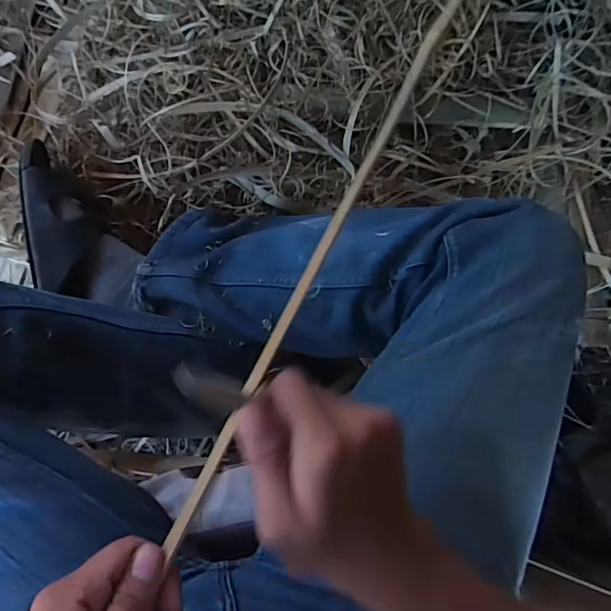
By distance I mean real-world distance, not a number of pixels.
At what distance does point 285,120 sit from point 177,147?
13.4 centimetres

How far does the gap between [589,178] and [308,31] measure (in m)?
0.391

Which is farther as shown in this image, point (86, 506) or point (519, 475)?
point (519, 475)

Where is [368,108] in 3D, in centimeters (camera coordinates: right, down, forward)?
(7.0, -22.3, 58.3)

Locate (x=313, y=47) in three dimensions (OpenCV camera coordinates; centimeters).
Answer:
(0.9, -30.0, 59.3)

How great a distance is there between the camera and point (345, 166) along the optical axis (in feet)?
1.938

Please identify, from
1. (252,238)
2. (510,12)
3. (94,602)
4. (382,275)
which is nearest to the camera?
(94,602)

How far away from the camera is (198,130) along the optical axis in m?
0.609

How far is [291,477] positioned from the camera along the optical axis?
0.246 metres

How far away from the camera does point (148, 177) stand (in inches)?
22.28

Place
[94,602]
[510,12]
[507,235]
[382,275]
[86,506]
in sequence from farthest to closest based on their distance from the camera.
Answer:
[510,12] → [382,275] → [507,235] → [86,506] → [94,602]

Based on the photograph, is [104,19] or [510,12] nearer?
[104,19]

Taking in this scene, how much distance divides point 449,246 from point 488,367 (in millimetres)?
110

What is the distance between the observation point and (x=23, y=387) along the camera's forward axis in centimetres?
42.6

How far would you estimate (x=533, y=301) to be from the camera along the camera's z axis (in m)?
0.418

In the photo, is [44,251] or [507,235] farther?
[44,251]

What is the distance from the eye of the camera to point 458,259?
0.445 m

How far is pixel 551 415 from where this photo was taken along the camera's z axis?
0.417 metres

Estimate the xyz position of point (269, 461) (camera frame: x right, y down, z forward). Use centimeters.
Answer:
(-1.8, 7.5, 24.6)

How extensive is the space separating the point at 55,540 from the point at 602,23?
77.4 centimetres

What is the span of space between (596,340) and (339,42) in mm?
482

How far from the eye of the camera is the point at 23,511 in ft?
1.079

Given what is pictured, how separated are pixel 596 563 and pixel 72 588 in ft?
2.300
